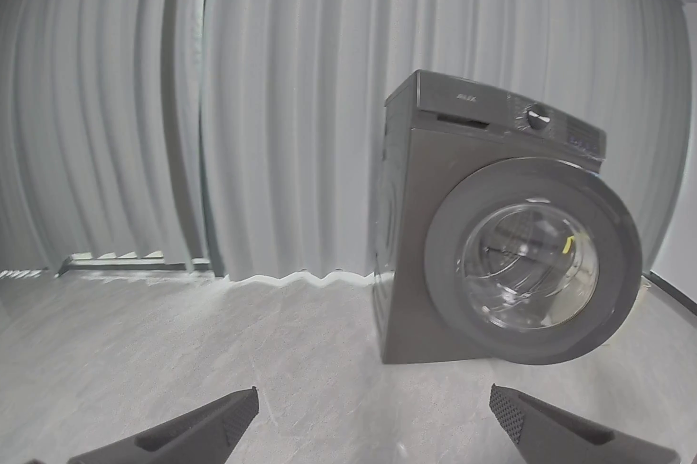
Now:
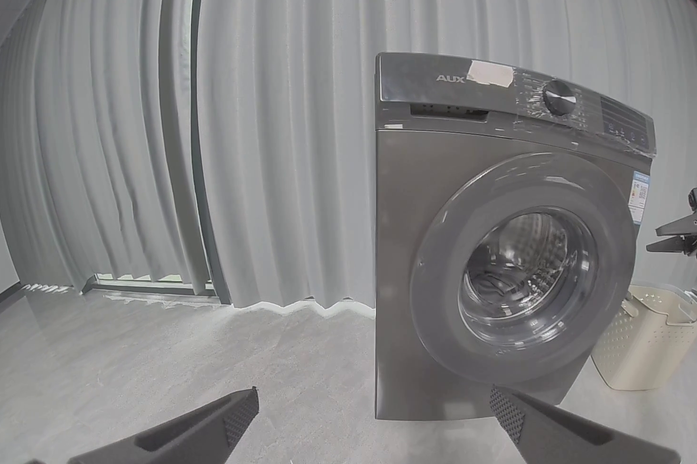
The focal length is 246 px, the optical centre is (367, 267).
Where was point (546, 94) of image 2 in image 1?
[529, 113]
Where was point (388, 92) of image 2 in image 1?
[423, 102]
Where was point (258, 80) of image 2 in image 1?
[270, 61]
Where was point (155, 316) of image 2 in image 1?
[145, 292]
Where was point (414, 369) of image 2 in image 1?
[419, 315]
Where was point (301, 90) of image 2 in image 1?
[311, 75]
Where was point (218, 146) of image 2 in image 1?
[224, 121]
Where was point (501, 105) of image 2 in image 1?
[498, 120]
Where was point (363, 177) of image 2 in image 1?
[363, 159]
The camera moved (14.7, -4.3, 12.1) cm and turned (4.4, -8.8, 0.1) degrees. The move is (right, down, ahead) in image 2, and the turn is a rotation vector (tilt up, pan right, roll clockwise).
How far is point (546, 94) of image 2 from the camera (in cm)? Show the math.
In image 1: (529, 113)
Lens distortion: too large to triangulate
Depth by eye ≈ 28.0 cm
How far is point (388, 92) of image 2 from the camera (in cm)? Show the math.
In image 1: (423, 102)
Lens distortion: too large to triangulate
Depth by eye ≈ 30.8 cm
